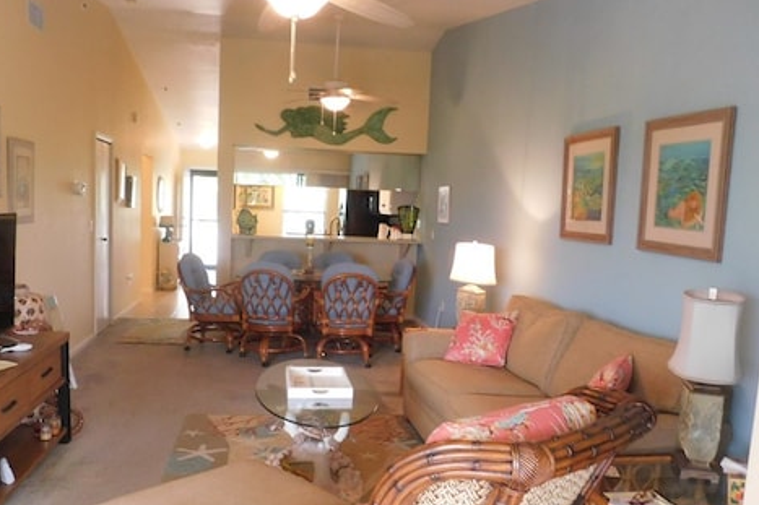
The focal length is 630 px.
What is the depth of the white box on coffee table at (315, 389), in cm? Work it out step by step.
Opposite edges: (285, 387), (353, 387)
Real size ≈ 33.3 cm
Apparent size = 353 - 285 = 68 px
Depth = focal length * real size / apparent size = 630 * 33.3 / 68 = 308.5 cm
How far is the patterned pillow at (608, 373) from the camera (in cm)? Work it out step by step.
Opposite edges: (588, 381), (631, 381)
Real size ≈ 18.8 cm
Apparent size = 631 - 588 = 43 px
Depth = focal length * real size / apparent size = 630 * 18.8 / 43 = 275.4 cm
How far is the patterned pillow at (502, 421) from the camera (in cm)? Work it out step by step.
Opposite edges: (427, 443), (595, 408)
Real size ≈ 37.0 cm
Apparent size = sqrt((595 - 427)^2 + (443 - 408)^2) = 172 px
Depth = focal length * real size / apparent size = 630 * 37.0 / 172 = 135.5 cm
